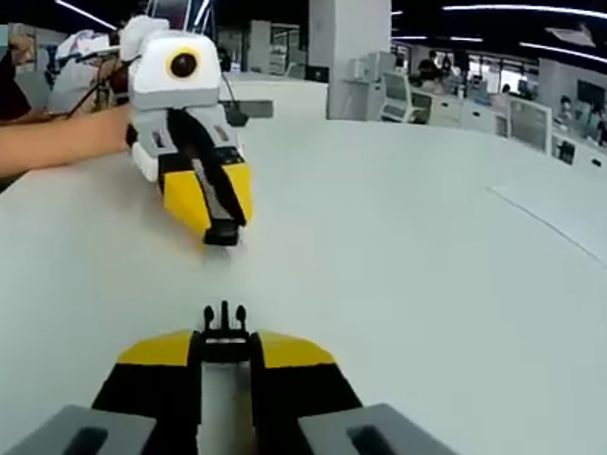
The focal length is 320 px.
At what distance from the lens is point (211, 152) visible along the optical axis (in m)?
0.240

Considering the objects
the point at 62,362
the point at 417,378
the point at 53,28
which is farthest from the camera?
the point at 53,28

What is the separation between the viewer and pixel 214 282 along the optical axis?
0.185 meters

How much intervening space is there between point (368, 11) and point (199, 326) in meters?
5.361

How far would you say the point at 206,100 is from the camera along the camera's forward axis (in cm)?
26.4

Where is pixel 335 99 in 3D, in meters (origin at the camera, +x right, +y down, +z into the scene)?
(0.549, -1.910, 4.664)

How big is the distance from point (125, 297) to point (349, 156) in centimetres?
39.7

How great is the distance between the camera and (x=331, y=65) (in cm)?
446.0

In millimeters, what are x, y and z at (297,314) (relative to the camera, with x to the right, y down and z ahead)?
(-2, 47, 172)

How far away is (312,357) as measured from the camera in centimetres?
10.1

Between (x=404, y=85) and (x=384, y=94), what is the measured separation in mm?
435

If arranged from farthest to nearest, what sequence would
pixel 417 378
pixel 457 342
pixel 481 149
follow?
1. pixel 481 149
2. pixel 457 342
3. pixel 417 378

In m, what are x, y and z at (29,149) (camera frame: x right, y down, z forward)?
(-0.322, -0.089, 0.279)

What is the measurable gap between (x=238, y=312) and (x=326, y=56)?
5130 mm

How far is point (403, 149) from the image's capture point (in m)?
0.569

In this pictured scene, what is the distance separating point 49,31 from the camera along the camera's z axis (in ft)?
11.950

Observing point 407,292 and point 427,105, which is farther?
point 427,105

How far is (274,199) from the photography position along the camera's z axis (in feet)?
1.003

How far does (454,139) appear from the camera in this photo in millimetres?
748

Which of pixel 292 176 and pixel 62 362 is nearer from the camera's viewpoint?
pixel 62 362

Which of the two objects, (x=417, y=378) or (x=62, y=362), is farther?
(x=417, y=378)

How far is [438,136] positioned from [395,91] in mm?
2865

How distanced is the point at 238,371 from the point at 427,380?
3.56 inches
